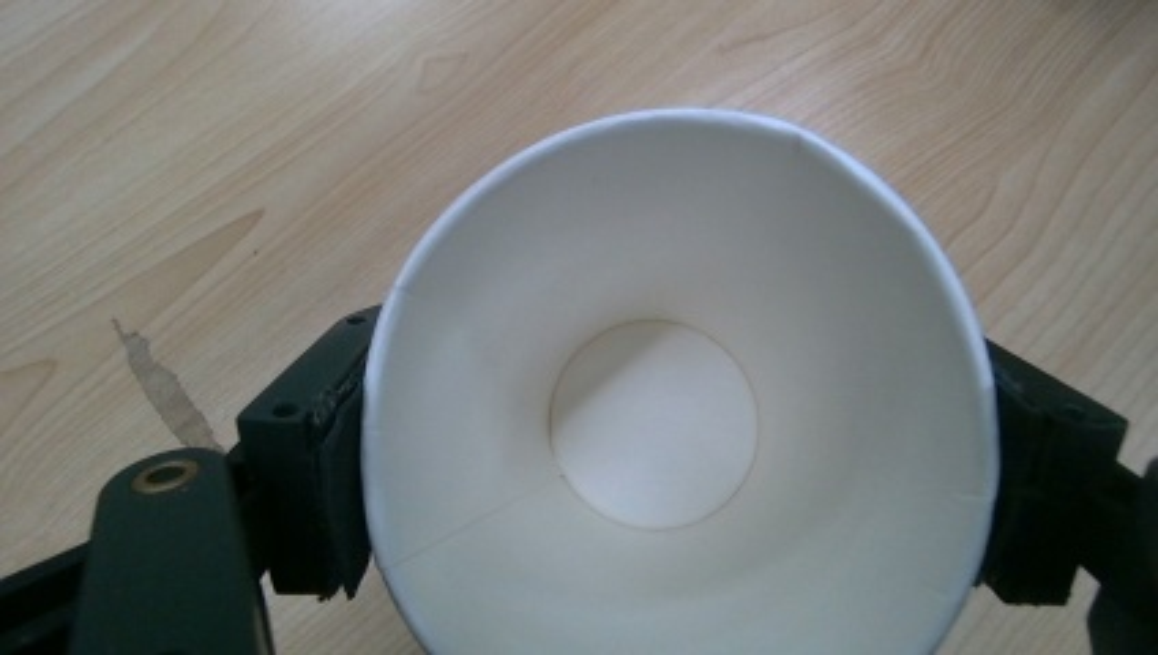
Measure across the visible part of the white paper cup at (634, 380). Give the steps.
True span ≈ 7.5 cm
Edge pixels: (367, 379), (990, 383)
Span in pixels = √((990 − 367)² + (383 − 379)²) = 623 px
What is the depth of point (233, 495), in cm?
6.3
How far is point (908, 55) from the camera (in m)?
0.204
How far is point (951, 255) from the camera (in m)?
0.185
